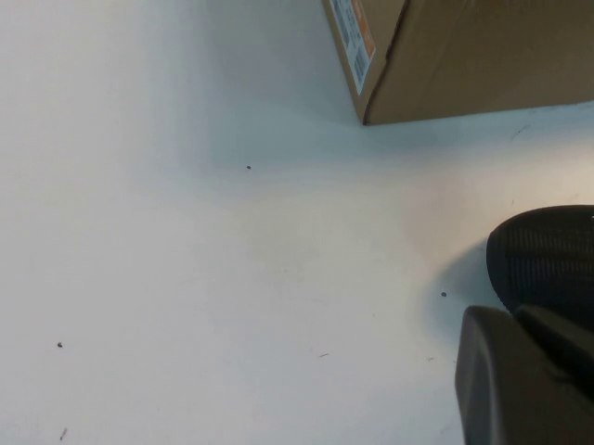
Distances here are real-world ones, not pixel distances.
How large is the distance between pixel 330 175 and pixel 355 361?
13.7 cm

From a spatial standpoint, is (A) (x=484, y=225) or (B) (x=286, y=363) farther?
(A) (x=484, y=225)

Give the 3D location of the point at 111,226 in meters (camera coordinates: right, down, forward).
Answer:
(-0.121, -0.006, 0.375)

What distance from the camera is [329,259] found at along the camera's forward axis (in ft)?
1.263

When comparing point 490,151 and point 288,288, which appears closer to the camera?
point 288,288

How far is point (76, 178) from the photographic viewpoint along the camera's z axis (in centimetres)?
38.7

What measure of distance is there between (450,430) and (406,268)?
0.352 ft

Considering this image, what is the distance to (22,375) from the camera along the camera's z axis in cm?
32.9

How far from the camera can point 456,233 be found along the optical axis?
406 millimetres

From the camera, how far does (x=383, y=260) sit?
0.390 meters

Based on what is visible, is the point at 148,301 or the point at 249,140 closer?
the point at 148,301

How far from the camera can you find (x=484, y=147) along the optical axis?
0.442m

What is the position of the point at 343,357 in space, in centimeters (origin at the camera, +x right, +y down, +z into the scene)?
(3.2, 7.8, 35.7)

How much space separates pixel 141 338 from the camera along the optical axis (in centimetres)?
34.6

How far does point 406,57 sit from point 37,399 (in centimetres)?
30.7

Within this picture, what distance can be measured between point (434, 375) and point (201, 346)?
0.486 feet

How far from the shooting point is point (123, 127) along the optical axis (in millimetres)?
409

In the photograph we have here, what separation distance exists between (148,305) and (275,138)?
0.155 m

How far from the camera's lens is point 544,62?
0.406m

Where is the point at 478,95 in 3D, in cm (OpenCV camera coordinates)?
(14.1, -10.6, 43.2)

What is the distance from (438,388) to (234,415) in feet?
0.421
